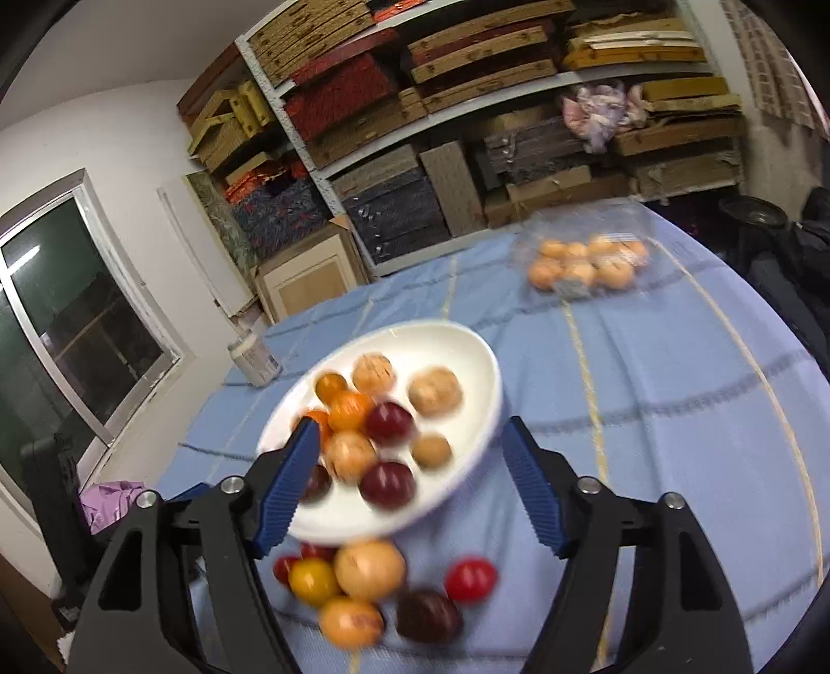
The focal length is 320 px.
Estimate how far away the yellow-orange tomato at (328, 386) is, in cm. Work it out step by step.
Physical size ≈ 3.7 cm
Edge pixels: (317, 397), (341, 375)
Size in the image = √((341 − 317)² + (397 − 375)²) = 33 px
Distance from the camera = focal length × physical size / size in the image = 320 × 3.7 / 33 = 35.9 cm
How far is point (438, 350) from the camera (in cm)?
33.4
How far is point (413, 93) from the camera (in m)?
0.931
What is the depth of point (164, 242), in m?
1.143
